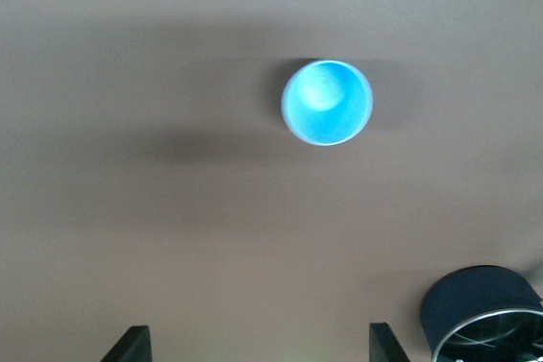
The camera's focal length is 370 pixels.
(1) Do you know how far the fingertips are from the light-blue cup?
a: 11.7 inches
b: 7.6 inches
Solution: a
